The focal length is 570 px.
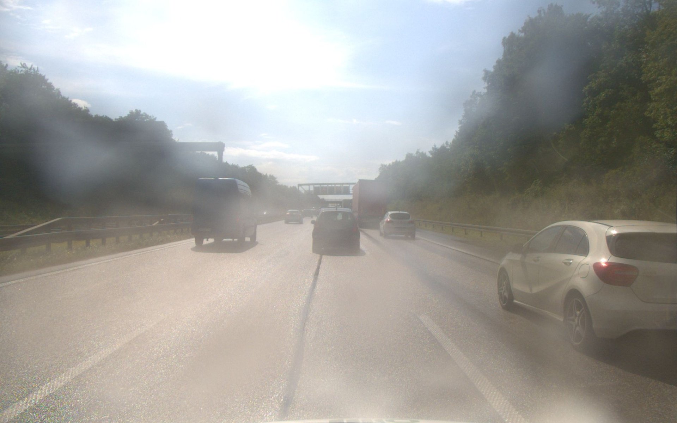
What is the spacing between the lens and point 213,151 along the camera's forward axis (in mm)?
47323

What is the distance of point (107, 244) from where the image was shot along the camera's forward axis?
20.8m

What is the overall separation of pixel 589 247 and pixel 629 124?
26903mm

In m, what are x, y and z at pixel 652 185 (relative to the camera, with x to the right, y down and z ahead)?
(13.83, -0.97, 25.56)

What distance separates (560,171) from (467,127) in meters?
34.5

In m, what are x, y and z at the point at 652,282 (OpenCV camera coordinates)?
(2.88, 0.66, 5.32)

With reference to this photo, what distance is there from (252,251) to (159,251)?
127 inches

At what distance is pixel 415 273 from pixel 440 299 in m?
4.21

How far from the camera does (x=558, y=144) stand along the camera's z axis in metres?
41.3

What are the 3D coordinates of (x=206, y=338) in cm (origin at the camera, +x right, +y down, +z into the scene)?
(-164, 148, 676)

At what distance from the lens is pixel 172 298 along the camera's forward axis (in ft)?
32.3

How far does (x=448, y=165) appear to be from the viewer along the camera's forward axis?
7380 centimetres

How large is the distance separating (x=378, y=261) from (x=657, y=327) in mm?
12258

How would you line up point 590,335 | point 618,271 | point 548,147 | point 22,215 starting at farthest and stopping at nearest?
point 22,215
point 548,147
point 590,335
point 618,271

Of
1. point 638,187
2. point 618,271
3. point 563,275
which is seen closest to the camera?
point 618,271

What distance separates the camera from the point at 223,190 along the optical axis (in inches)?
851

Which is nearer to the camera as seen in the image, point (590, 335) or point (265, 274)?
point (590, 335)

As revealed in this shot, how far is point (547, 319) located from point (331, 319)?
119 inches

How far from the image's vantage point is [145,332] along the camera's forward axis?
7.12 m

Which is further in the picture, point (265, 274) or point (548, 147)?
point (548, 147)

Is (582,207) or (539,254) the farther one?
(582,207)

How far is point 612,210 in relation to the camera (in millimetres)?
25301

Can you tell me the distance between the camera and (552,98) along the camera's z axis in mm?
41168
